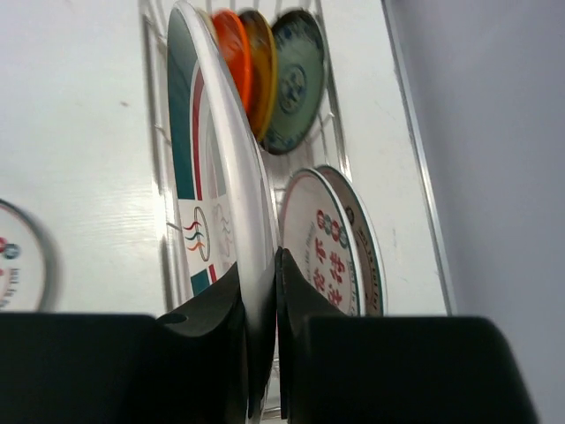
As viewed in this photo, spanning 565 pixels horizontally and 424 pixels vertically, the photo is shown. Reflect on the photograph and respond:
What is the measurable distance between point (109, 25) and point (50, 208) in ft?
0.838

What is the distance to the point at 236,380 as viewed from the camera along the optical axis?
0.074 metres

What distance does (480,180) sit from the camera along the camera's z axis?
44.1 cm

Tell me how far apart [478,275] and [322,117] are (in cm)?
30.0

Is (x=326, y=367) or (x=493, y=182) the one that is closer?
(x=326, y=367)

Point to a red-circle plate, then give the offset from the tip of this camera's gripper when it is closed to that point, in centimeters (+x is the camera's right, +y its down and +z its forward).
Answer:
(322, 243), offset (4.3, 0.8, 17.2)

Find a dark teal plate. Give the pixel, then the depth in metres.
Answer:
(296, 83), 0.370 metres

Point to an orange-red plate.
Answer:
(231, 61)

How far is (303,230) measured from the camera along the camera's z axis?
1.190ft

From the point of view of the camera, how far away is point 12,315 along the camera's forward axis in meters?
0.034

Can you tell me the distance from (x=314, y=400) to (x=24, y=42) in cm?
57.9

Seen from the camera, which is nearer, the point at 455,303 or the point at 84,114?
the point at 84,114

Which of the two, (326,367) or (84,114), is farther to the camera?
(84,114)

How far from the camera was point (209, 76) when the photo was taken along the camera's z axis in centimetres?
11.3

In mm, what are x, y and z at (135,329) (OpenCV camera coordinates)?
(-14, 11, 33)

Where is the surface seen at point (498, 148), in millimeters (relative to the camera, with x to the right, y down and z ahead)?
(258, -82, 410)

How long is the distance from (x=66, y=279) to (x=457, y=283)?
0.512 metres

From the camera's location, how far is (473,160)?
448 mm

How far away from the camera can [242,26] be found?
1.013 feet

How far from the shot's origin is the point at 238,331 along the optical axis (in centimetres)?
7.4
